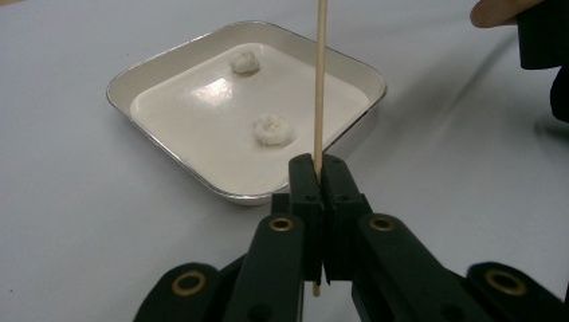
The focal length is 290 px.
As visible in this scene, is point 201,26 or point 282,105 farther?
point 201,26

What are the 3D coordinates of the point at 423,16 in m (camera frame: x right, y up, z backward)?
(0.155, 0.162, -0.324)

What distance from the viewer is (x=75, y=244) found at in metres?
0.139

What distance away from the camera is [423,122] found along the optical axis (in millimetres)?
205

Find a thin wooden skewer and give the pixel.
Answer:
(320,81)

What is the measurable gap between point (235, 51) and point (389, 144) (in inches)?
6.07

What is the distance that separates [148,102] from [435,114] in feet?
0.680

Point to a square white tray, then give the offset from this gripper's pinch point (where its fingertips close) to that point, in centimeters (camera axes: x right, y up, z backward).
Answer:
[167, 57], offset (-9.9, 8.7, -10.7)

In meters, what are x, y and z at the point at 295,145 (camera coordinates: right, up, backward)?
(0.007, 0.010, -0.184)

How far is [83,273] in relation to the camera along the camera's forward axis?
0.131m

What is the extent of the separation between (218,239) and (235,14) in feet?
0.851

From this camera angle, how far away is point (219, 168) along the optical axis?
171 mm

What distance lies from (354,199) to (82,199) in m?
0.151

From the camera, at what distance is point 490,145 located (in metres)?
0.192

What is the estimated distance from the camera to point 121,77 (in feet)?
0.649

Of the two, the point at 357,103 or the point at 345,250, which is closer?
the point at 345,250

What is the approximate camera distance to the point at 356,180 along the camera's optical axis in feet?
0.559

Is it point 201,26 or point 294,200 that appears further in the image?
point 201,26

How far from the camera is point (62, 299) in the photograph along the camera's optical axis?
123mm
